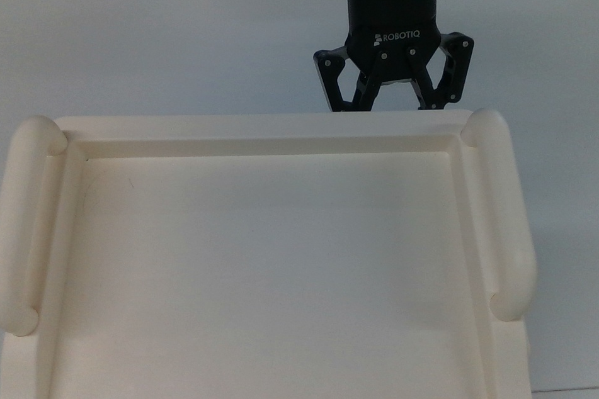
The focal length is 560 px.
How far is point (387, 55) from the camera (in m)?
0.475
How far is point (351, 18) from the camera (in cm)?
47.1
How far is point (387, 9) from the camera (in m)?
0.445
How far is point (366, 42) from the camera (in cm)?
47.7
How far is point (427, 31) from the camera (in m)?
0.481
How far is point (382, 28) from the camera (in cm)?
47.4
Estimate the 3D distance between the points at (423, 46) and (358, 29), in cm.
5.9
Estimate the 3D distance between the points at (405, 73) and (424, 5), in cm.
6.4
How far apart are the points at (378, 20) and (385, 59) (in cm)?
3.8
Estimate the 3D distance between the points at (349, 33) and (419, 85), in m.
0.076
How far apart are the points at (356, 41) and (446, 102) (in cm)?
10.5
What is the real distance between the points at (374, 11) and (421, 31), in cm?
5.5
